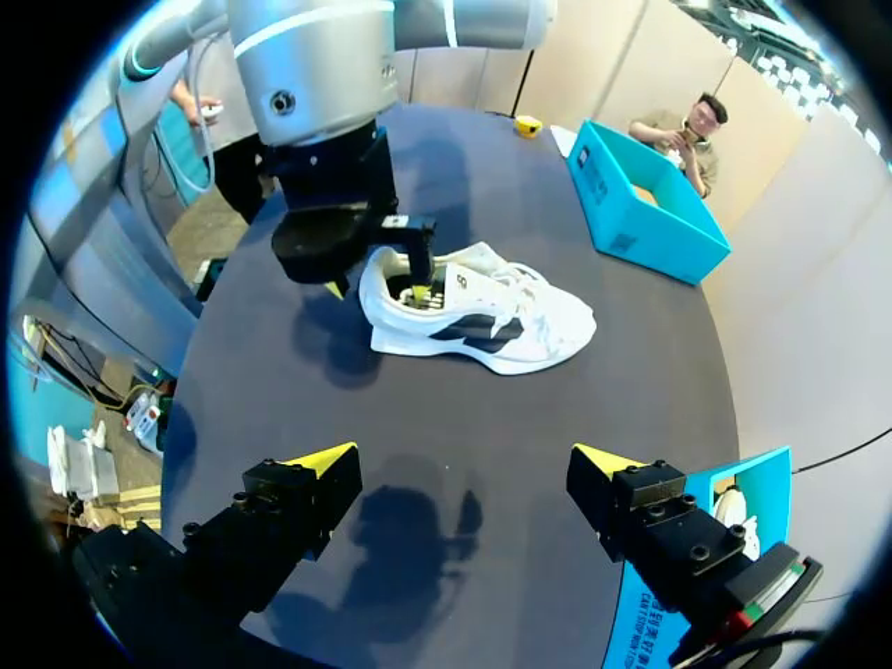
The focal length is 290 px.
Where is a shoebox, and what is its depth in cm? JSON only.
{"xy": [648, 219], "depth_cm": 40.1}
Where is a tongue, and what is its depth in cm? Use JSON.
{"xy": [466, 286], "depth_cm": 29.0}
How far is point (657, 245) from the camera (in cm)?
44.9
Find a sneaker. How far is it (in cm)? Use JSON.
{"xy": [491, 310], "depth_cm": 28.5}
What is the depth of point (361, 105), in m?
0.115
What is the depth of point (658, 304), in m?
0.469
